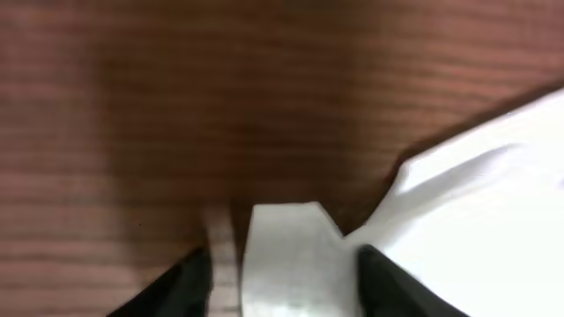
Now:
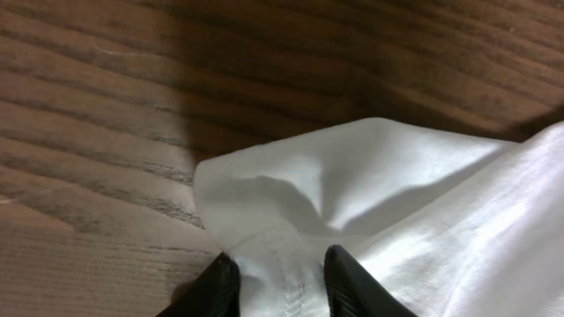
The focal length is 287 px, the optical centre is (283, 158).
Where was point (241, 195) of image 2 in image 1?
out of view
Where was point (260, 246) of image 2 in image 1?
out of view
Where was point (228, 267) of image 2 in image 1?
on the gripper
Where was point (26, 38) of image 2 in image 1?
[25, 254]
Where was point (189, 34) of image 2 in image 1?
[178, 216]
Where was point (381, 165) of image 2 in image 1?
hidden
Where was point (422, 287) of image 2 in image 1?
out of view
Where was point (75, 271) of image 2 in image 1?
out of view
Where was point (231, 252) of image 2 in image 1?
on the gripper
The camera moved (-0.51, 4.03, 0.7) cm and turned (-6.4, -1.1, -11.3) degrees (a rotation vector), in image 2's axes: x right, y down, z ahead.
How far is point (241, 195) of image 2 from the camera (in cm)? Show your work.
Match in image 1: out of view, so can't triangulate
Estimated depth ≈ 10.3 cm
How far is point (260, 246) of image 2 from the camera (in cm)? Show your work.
Match in image 1: out of view, so can't triangulate
Estimated depth ≈ 10.2 cm
